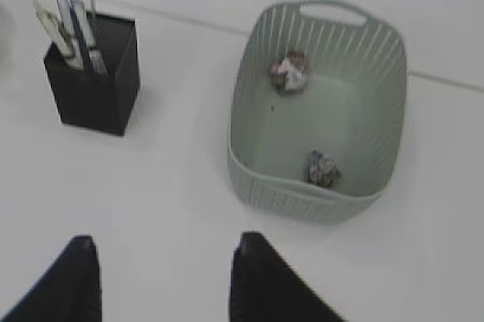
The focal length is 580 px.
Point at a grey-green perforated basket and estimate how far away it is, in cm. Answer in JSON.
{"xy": [347, 116], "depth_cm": 63.8}
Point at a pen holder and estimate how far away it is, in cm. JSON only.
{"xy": [94, 101], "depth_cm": 58.5}
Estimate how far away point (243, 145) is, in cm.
61.8
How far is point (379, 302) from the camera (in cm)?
54.1
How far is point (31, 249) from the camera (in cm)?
57.3
